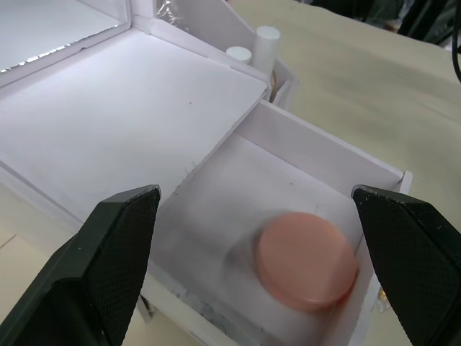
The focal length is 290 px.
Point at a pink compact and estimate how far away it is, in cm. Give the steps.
Pixel: (306, 263)
Opposite edges: (267, 224), (340, 297)
Span in pixels = sqrt((340 - 267)^2 + (297 - 224)^2) = 103 px
True span: about 5.2 cm
Distance = focal length * true span / span in pixels = 290 * 5.2 / 103 = 14.6 cm
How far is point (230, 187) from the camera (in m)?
0.201
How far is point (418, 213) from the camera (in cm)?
7.1
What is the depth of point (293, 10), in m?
0.639
